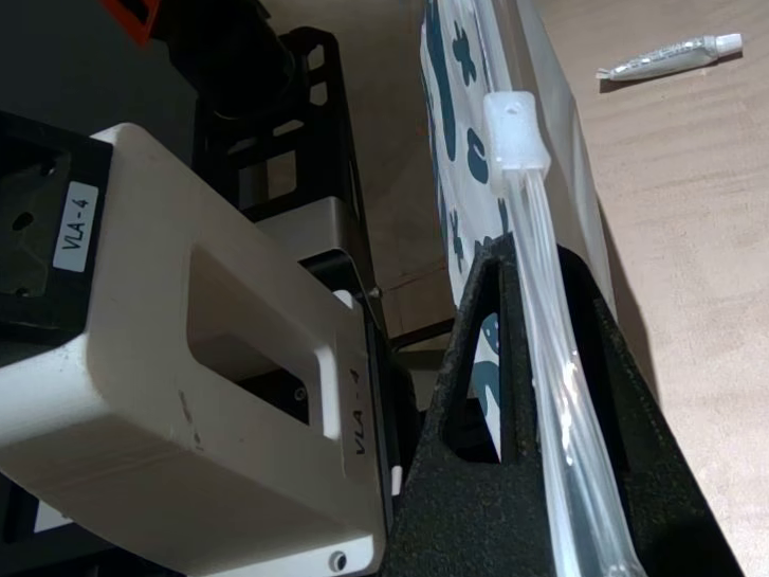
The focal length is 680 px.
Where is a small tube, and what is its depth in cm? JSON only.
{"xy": [674, 56], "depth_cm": 34.9}
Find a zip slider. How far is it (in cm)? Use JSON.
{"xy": [511, 136], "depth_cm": 11.1}
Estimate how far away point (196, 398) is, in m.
0.282
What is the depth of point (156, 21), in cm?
51.4
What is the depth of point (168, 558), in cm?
38.4
